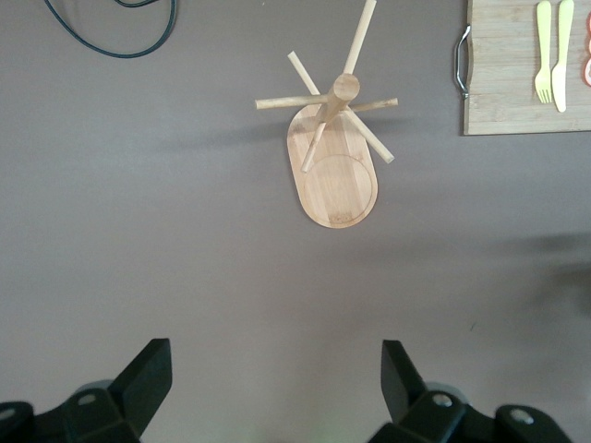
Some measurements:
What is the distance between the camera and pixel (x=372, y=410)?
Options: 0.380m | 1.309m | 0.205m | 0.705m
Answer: 0.705m
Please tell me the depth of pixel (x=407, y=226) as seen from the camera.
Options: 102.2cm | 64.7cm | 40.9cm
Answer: 64.7cm
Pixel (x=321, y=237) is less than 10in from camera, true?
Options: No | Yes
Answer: No
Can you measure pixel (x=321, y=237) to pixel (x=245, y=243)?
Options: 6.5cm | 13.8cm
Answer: 13.8cm
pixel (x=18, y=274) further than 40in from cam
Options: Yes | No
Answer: No
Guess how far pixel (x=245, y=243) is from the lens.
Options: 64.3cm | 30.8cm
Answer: 64.3cm
